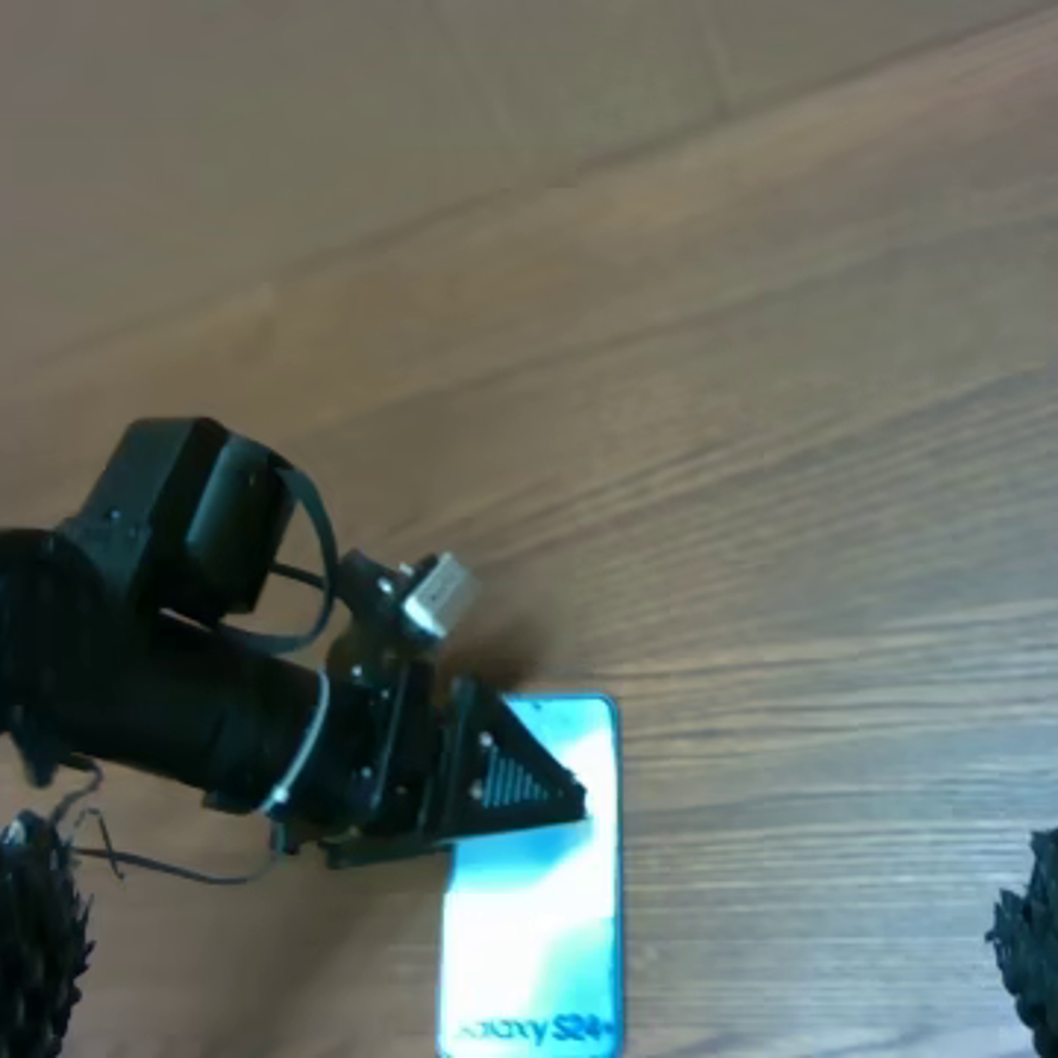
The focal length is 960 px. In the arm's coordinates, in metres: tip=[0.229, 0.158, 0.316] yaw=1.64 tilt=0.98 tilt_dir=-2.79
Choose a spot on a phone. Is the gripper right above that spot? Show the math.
Phone: pixel (533, 894)
Going straight down, the gripper lands at: (898, 996)
Gap right in the image ≈ -0.153 m
Gap up in the image ≈ 0.045 m
Image right, in the arm's axes = (cos(yaw), sin(yaw)) = (cos(1.64), sin(1.64)) = (-0.069, 0.998)
Image up, in the arm's axes = (-sin(yaw), cos(yaw)) = (-0.998, -0.069)
Move = gap right * image right + gap up * image up = -0.153 * (-0.069, 0.998) + 0.045 * (-0.998, -0.069) = (-0.034, -0.156) m
New position = tip + move = (0.229, 0.158) + (-0.034, -0.156) = (0.195, 0.002) m
Distance to move = sqrt((-0.034)^2 + (-0.156)^2) = 0.160 m
Lined up (within 0.02 m)? 0.160 >= 0.02, so no
